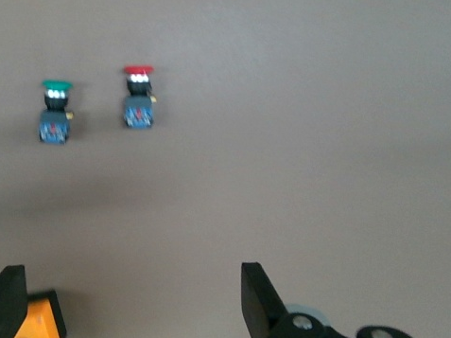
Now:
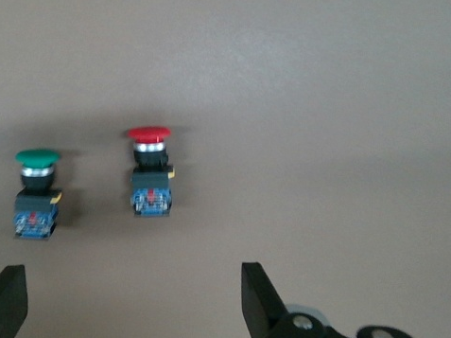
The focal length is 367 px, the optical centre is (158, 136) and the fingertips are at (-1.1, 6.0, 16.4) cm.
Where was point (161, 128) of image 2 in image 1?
[147, 66]
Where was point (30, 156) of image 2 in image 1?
[52, 83]
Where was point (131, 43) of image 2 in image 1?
[127, 3]
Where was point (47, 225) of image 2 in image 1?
[63, 134]
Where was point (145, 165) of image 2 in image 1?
[135, 92]
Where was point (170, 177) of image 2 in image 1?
[153, 101]
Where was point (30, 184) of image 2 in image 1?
[52, 103]
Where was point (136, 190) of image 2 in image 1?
[128, 108]
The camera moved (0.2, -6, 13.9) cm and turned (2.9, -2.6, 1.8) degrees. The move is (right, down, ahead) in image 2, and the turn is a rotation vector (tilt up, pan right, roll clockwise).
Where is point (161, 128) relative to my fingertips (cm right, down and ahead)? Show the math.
Match in image 1: (147, 66)
Lens distortion: small
Corrected for the turn = (147, 66) rotated by (-2.9, 2.6, -1.8) degrees = (162, 85)
Shift in y = 85 − 128 = -43 px
Pixels from centre = 85 − 136 = -51 px
Depth = (focal length × move down − pixels from centre × move ahead) ÷ shift = (367 × (-6) − (-51) × 13.9) ÷ (-43) = (-2202 − (-708.9)) ÷ (-43) = -1493.1 ÷ (-43) = 34.7 cm
Right of the camera = (x − centre x) × depth ÷ focal length = (161 − 158) × 34.7 ÷ 367 = 0.3 cm
Down from the camera = (y − centre y) × depth ÷ focal length = (128 − 136) × 34.7 ÷ 367 = -0.8 cm
Offset = (right, down, depth) − fingertips = (0.3, -0.8, 34.7) − (-1.1, 6.0, 16.4) = (1.4, -6.8, 18.3) cm
Is that point where the fingertips would close? no
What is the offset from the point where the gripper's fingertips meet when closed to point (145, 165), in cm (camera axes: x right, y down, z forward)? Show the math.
Match in image 1: (135, 92)
Lens distortion: small
Corrected for the turn = (135, 92) rotated by (-2.9, 2.6, -1.8) degrees = (151, 111)
Shift in y = 111 − 165 = -54 px
Pixels from centre = 111 − 136 = -25 px
Depth = (focal length × move down − pixels from centre × move ahead) ÷ shift = (367 × (-6) − (-25) × 13.9) ÷ (-54) = (-2202 − (-347.5)) ÷ (-54) = -1854.5 ÷ (-54) = 34.3 cm
Right of the camera = (x − centre x) × depth ÷ focal length = (145 − 158) × 34.3 ÷ 367 = -1.2 cm
Down from the camera = (y − centre y) × depth ÷ focal length = (165 − 136) × 34.3 ÷ 367 = 2.7 cm
Offset = (right, down, depth) − fingertips = (-1.2, 2.7, 34.3) − (-1.1, 6.0, 16.4) = (-0.1, -3.3, 17.9) cm
Is that point where the fingertips would close? no
